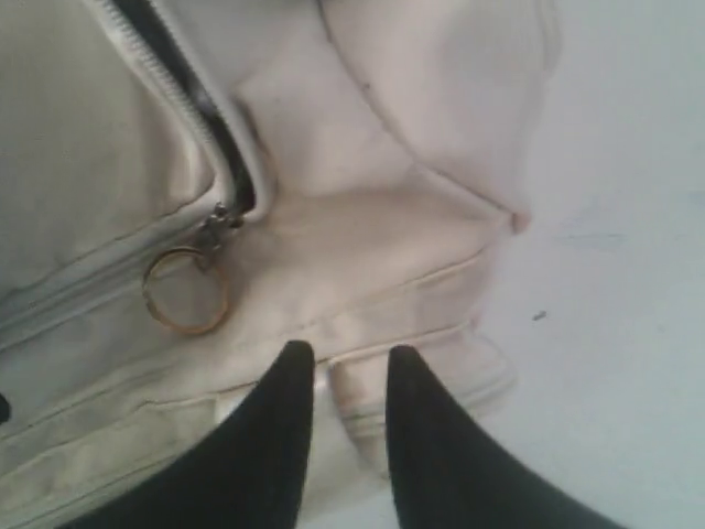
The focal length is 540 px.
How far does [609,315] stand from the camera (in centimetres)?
26.2

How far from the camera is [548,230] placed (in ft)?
0.88

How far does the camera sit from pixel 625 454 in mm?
259

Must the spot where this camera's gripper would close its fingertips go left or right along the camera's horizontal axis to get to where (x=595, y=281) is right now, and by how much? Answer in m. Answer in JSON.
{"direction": "right", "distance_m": 0.118}

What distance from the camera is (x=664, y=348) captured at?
0.26m

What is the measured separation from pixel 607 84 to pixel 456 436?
0.774 ft

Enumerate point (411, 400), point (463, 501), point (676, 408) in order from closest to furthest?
point (463, 501) < point (411, 400) < point (676, 408)

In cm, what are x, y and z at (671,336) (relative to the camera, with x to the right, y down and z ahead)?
(14.9, 4.3, 25.6)

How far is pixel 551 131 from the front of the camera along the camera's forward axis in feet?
0.88

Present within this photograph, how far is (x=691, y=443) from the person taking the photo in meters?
0.25

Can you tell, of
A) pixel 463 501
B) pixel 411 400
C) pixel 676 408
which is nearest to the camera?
pixel 463 501

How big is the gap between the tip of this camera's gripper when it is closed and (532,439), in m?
0.18

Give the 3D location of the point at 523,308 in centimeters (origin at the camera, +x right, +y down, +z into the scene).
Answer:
(8.6, 3.2, 27.1)

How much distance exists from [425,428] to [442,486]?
0.01 m

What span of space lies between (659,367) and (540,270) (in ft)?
0.23

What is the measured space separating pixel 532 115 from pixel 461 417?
217mm

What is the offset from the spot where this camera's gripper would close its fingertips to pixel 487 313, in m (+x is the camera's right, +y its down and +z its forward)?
(0.070, 0.003, 0.155)

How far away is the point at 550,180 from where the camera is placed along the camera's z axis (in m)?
0.27

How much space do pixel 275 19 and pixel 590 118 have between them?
184mm

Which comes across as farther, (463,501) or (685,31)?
(685,31)

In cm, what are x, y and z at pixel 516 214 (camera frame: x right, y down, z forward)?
(8.3, -1.5, 27.3)

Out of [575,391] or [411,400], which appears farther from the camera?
[575,391]

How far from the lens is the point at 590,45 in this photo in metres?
0.27

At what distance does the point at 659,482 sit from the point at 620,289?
0.09 meters

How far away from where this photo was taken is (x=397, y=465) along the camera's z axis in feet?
0.32

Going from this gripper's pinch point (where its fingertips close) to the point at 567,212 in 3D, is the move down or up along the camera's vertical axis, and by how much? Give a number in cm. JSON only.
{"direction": "up", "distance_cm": 4.8}
